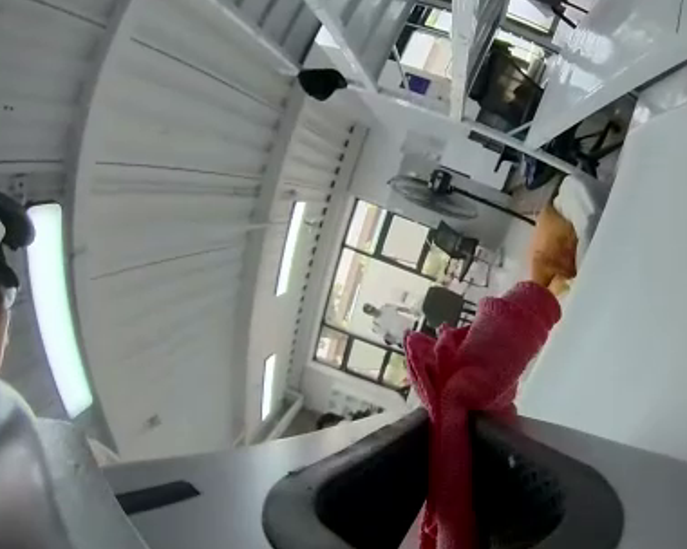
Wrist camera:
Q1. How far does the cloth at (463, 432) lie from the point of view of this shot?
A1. approximately 8 centimeters

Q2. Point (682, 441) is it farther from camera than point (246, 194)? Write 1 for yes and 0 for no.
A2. 0

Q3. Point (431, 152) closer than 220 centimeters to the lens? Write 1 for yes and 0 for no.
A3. 0

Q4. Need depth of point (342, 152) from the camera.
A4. approximately 426 centimeters

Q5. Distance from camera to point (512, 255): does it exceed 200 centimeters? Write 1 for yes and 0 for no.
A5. 1

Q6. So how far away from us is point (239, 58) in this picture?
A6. approximately 198 centimeters

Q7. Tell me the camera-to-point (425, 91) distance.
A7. approximately 360 centimeters

